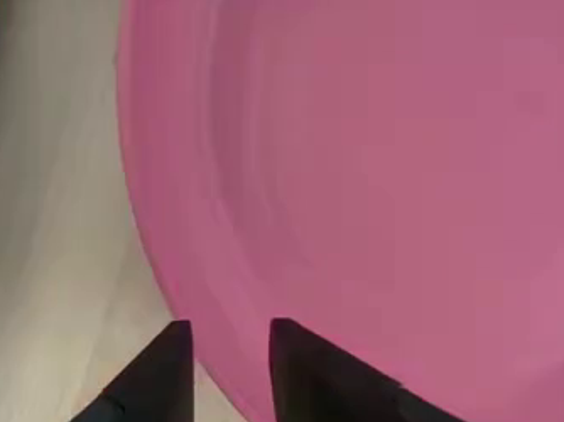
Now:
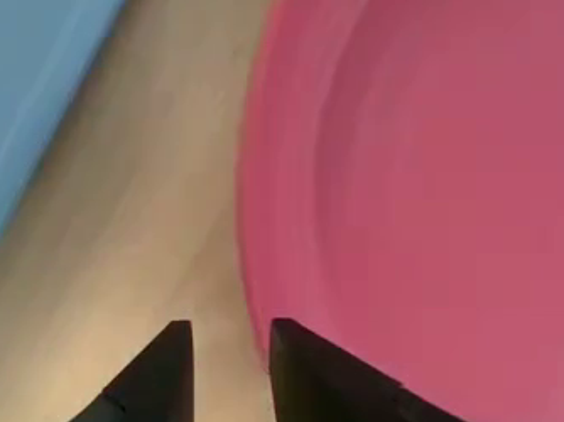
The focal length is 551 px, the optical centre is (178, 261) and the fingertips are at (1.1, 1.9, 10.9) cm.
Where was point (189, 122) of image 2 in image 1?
[82, 135]
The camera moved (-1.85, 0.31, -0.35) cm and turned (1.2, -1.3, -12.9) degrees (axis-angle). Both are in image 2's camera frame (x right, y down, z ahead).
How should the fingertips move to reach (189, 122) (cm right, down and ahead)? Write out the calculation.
Match in image 1: (82, 135)
Lens distortion: small
Corrected for the turn = (82, 135) rotated by (-1.2, 1.3, 12.9) degrees = (124, 131)
Parallax in x = 124 - 189 = -65 px
Pixels from centre = 124 - 178 = -54 px
Depth = (focal length * move right - pixels from centre * move ahead) / parallax = (551 * (-1.85) - (-54) * (-0.35)) / (-65) = (-1019.35 - 18.9) / (-65) = -1038.25 / (-65) = 16.0 cm
Right of the camera = (x - centre x) * depth / focal length = (189 - 178) * 16.0 / 551 = 0.3 cm
Down from the camera = (y - centre y) * depth / focal length = (122 - 261) * 16.0 / 551 = -4.0 cm
From the fingertips = (right, down, depth) - fingertips = (0.3, -4.0, 16.0) - (1.1, 1.9, 10.9) = (-0.8, -5.9, 5.1) cm
Would closing now pinch that exact spot? no
